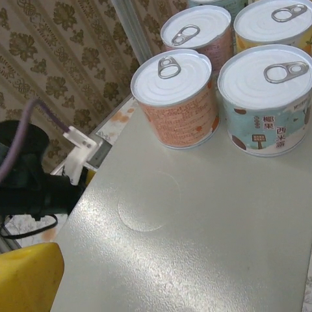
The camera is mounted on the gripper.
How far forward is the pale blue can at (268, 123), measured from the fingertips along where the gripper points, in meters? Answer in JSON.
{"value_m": 0.116}
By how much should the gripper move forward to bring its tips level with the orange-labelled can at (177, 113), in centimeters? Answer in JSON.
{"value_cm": 14.2}
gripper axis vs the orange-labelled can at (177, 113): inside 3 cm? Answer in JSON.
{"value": true}
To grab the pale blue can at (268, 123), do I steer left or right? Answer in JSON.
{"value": "right"}
